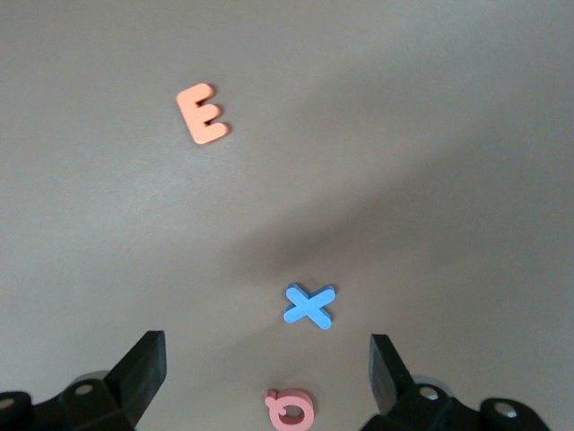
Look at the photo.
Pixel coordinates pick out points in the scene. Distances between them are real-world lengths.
> I want to know how far the spot at (x=23, y=168) is from the spot at (x=200, y=288).
Measured in 3D, the distance from the spot at (x=23, y=168) to the spot at (x=200, y=288) is 13.6 centimetres.
> I want to know how far the spot at (x=473, y=47) is from the spot at (x=297, y=37).
Measured in 3D, the distance from the spot at (x=473, y=47) to the spot at (x=297, y=37) is 10.0 centimetres.
> I want to know how far the spot at (x=495, y=24) is from the spot at (x=70, y=74).
Measured in 3D, the distance from the spot at (x=495, y=24) to the spot at (x=70, y=74) is 24.8 centimetres.
> Which is closer to the camera if you compare the spot at (x=297, y=37) and the spot at (x=200, y=288)?
Out of the spot at (x=297, y=37) and the spot at (x=200, y=288), closest to the camera is the spot at (x=297, y=37).
> Would you say the spot at (x=23, y=168) or the spot at (x=253, y=409) is farther from the camera?
Seen from the camera, of the spot at (x=23, y=168) and the spot at (x=253, y=409) the further one is the spot at (x=253, y=409).
> please estimate depth for the spot at (x=473, y=47)
From the look of it, the spot at (x=473, y=47) is 19.5 centimetres from the camera.
> Tell me how far into the scene the spot at (x=495, y=24) sits, measured from the camera.
The camera is separated from the spot at (x=495, y=24) by 19.2 centimetres.
